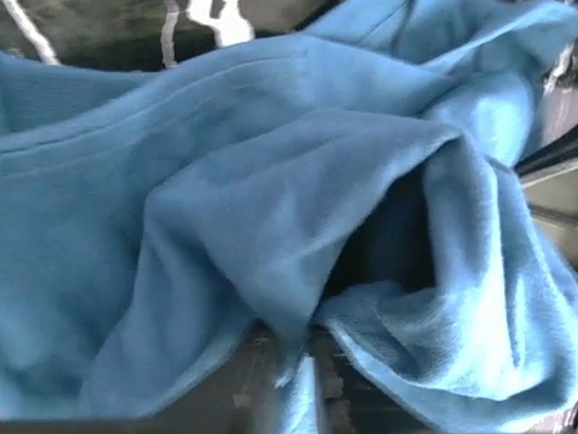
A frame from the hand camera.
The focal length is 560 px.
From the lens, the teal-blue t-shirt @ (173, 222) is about 13 centimeters away.
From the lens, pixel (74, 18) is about 13 centimeters away.
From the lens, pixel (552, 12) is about 22 centimeters away.
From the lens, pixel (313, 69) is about 17 centimeters away.
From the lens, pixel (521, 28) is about 22 centimeters away.
